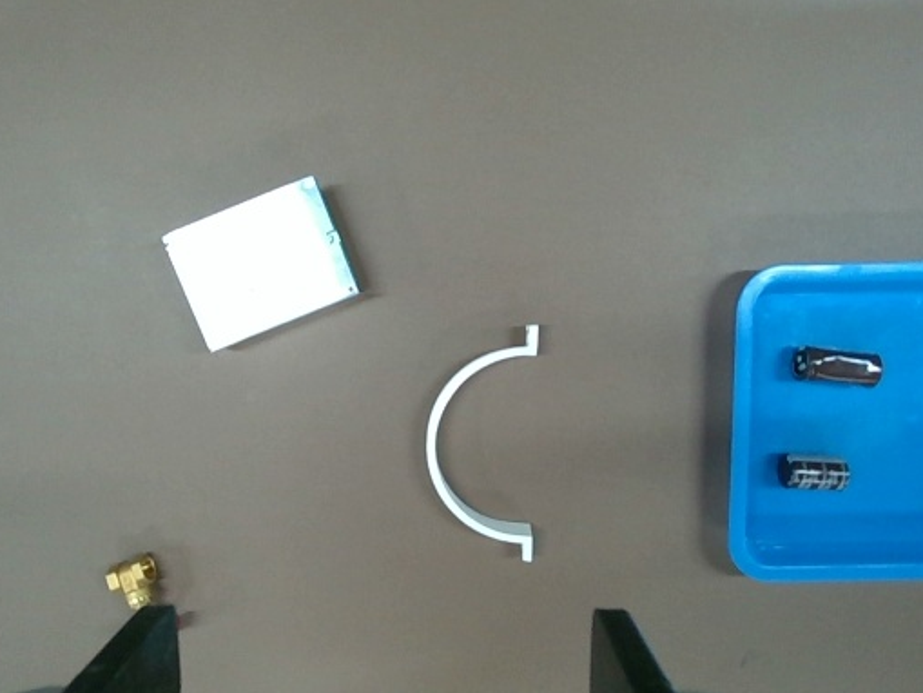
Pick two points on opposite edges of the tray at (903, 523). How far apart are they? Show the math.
True size ~ 26.2 cm
Opposite edges: (865, 265), (865, 579)
Apparent size = 579 - 265 = 314 px
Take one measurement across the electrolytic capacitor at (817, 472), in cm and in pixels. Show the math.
True size ~ 5.5 cm
Opposite edges: (778, 470), (848, 475)
Apparent size = sqrt((848 - 778)**2 + (475 - 470)**2) = 70 px
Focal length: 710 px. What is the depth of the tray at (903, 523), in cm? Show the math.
Depth = focal length * true size / apparent size = 710 * 26.2 / 314 = 59.2 cm
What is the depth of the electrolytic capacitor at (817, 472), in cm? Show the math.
Depth = focal length * true size / apparent size = 710 * 5.5 / 70 = 55.8 cm
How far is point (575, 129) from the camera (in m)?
0.58
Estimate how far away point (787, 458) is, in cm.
58.8
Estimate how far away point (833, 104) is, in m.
0.57
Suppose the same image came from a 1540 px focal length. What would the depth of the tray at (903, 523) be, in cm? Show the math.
Depth = focal length * true size / apparent size = 1540 * 26.2 / 314 = 128.5 cm
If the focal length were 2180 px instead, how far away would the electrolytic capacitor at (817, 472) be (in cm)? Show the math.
Depth = focal length * true size / apparent size = 2180 * 5.5 / 70 = 171.3 cm
